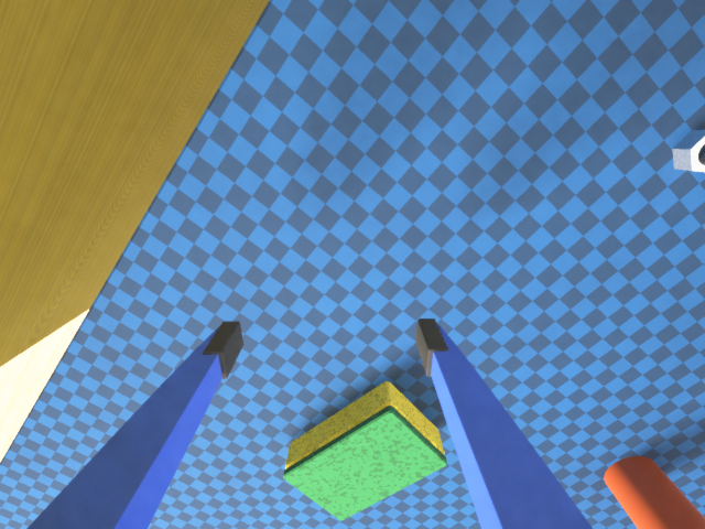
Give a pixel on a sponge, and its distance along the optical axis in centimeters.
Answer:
(365, 453), 21.6 centimeters

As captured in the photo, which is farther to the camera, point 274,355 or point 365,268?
point 274,355

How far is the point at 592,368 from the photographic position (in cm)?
22.2

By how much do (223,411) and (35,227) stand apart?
9.88 inches

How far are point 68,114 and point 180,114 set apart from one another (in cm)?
15.7

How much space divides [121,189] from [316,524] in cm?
41.7

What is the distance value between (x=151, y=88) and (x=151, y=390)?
0.905 ft

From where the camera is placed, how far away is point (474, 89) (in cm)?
16.0

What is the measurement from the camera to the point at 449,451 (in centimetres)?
25.4

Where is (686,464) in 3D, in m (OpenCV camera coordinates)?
(0.263, 0.157, 0.255)

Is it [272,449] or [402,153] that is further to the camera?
[272,449]

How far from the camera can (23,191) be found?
0.849 feet

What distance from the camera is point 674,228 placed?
0.604ft

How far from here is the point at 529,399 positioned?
0.764ft

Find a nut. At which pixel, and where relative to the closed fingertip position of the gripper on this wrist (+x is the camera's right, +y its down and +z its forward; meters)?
(690, 152), offset (0.177, -0.086, 0.011)

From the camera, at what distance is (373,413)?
211 millimetres

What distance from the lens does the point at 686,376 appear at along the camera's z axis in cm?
22.3

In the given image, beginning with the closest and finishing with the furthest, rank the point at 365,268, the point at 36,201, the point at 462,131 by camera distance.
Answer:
the point at 462,131 → the point at 365,268 → the point at 36,201

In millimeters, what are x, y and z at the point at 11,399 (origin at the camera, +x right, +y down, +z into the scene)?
(-1455, 576, 1380)
